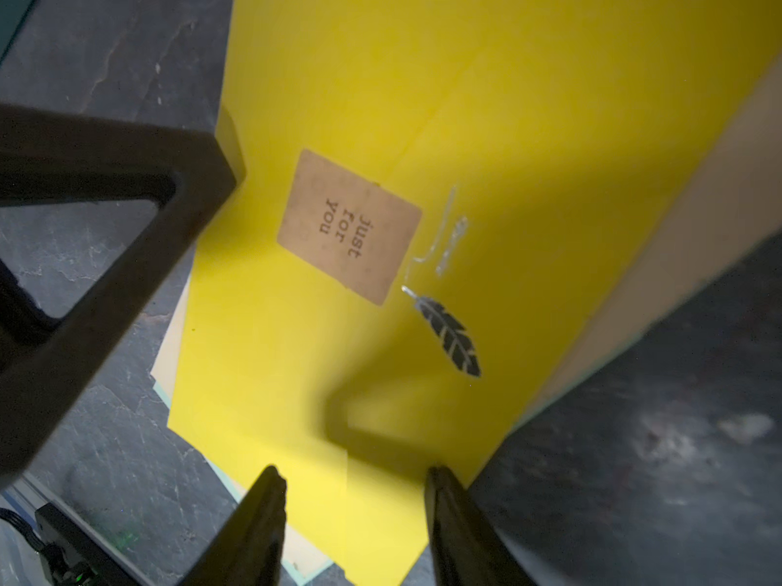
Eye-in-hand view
Query: Suppose a detector swapped the horizontal pixel positions of the cream envelope @ (732,192) and the tan sticker @ (349,224), with x growing rightward. Would the x-value it gives the tan sticker @ (349,224) be too large or too small?
Result: Too large
Query: If a reach ended at the tan sticker @ (349,224) instead of the cream envelope @ (732,192), which way must the arm go to fix it, right or left?
Result: Right
Query: Relative to the tan sticker @ (349,224), does the cream envelope @ (732,192) belong to the background or the foreground of the shot?
Result: The foreground
